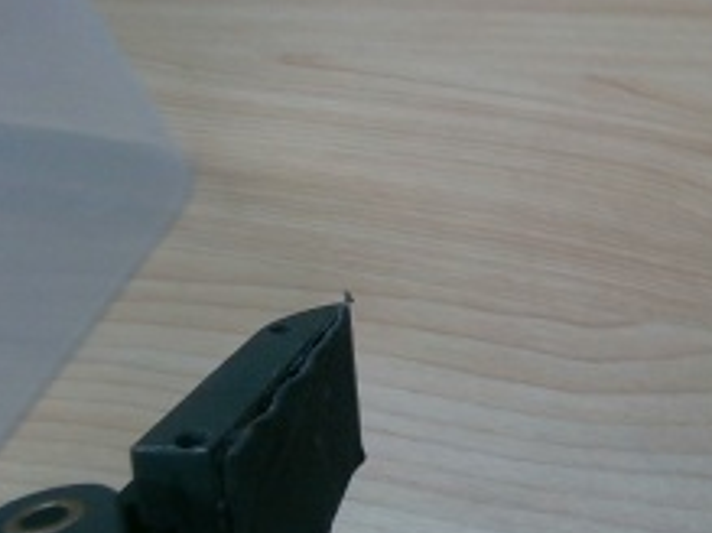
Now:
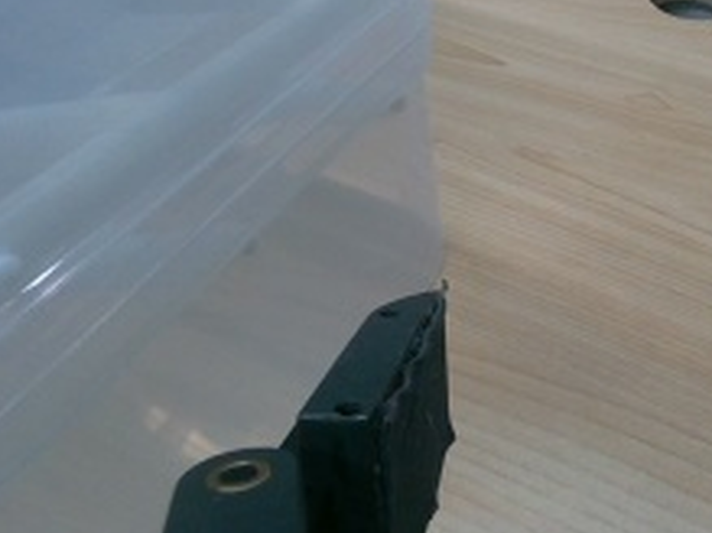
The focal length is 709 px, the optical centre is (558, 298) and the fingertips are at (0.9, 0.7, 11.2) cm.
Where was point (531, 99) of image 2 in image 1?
[292, 5]
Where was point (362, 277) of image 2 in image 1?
[85, 223]
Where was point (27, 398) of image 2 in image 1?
out of view
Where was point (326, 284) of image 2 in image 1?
[33, 237]
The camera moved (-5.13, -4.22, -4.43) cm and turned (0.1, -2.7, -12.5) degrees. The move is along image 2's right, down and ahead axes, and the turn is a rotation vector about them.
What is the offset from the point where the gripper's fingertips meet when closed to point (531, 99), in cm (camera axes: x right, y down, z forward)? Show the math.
Same point in image 1: (292, 5)
Lens distortion: small
Without the rotation = (292, 5) rotated by (-0.1, 2.7, 12.5) degrees = (397, -36)
Disparity in y = -36 − 99 = -135 px
Pixels from centre = -36 − 298 = -334 px
Depth = (focal length × move down − pixels from centre × move ahead) ÷ disparity = (709 × (-4.22) − (-334) × (-4.43)) ÷ (-135) = (-2991.98 − 1479.62) ÷ (-135) = -4471.6 ÷ (-135) = 33.1 cm
Right of the camera = (x − centre x) × depth ÷ focal length = (531 − 558) × 33.1 ÷ 709 = -1.3 cm
Down from the camera = (y − centre y) × depth ÷ focal length = (99 − 298) × 33.1 ÷ 709 = -9.3 cm
Offset = (right, down, depth) − fingertips = (-1.3, -9.3, 33.1) − (0.9, 0.7, 11.2) = (-2.2, -10.0, 21.9) cm
Is that point where the fingertips would close? no
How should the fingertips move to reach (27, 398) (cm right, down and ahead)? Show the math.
Same point in image 1: out of view, so can't triangulate
Depth ≈ 11.9 cm
Right of the camera = (x − centre x) × depth ÷ focal length = (27 − 558) × 11.9 ÷ 709 = -8.9 cm
Down from the camera = (y − centre y) × depth ÷ focal length = (398 − 298) × 11.9 ÷ 709 = 1.7 cm
Offset = (right, down, depth) − fingertips = (-8.9, 1.7, 11.9) − (0.9, 0.7, 11.2) = (-9.8, 1.0, 0.7) cm
Is that point where the fingertips would close? no
